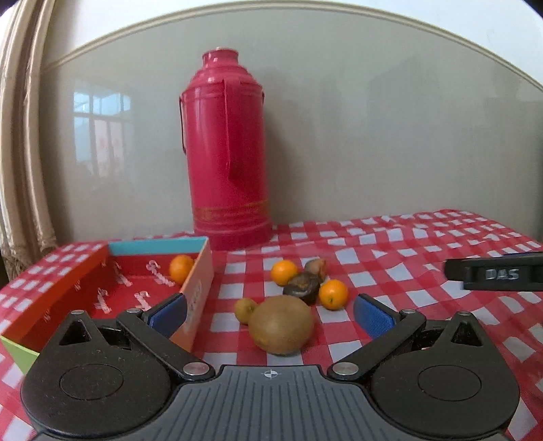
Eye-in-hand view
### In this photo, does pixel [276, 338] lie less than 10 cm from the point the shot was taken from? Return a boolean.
False

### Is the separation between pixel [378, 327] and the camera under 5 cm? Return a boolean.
False

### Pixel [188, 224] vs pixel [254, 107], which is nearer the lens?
pixel [254, 107]

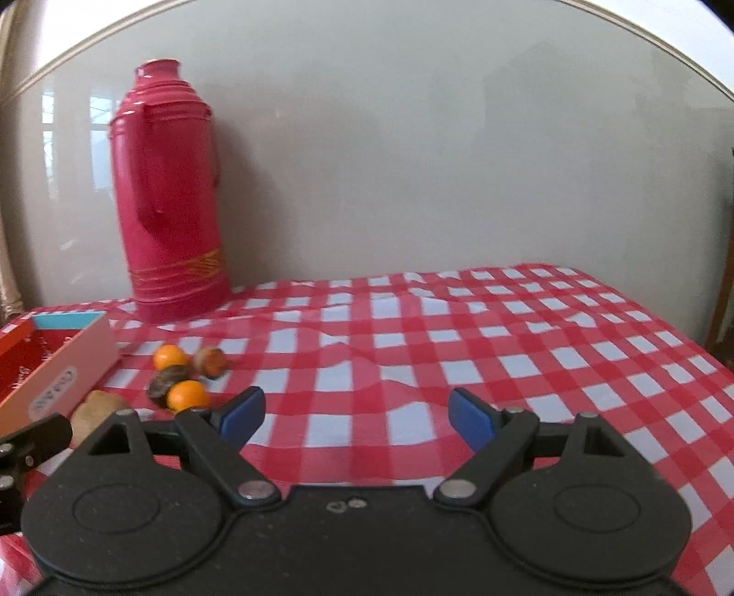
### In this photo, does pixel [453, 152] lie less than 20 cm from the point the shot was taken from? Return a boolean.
False

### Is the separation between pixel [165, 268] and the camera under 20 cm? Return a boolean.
False

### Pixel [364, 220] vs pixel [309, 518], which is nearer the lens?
pixel [309, 518]

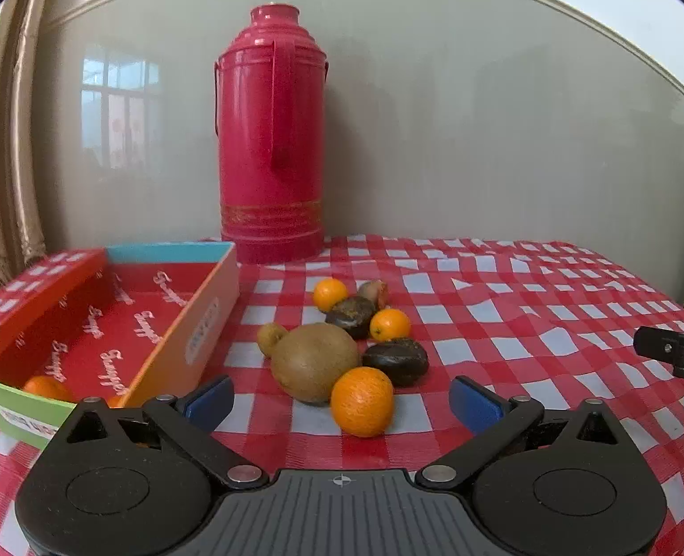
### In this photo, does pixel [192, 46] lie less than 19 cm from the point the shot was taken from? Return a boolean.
False

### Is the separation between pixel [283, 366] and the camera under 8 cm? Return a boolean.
False

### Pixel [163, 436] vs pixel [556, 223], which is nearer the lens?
pixel [163, 436]

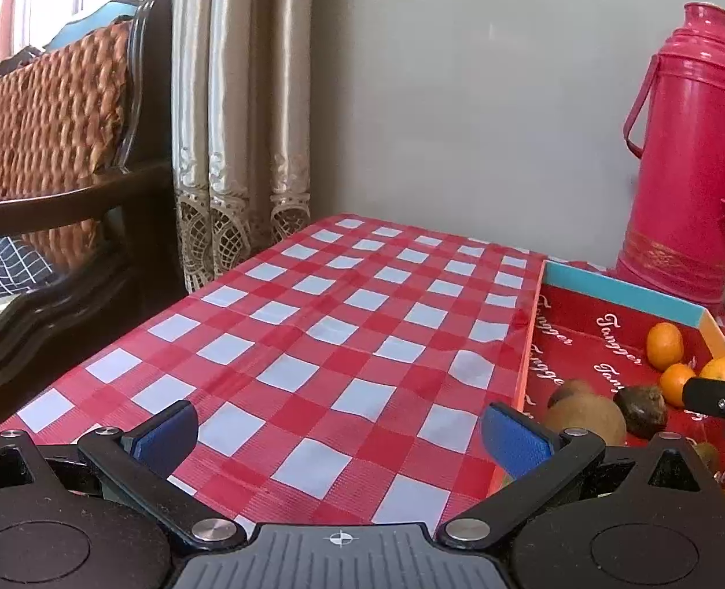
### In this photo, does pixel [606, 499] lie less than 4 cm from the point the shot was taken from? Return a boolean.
False

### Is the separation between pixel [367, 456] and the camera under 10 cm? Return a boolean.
False

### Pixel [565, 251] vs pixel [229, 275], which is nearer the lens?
pixel [229, 275]

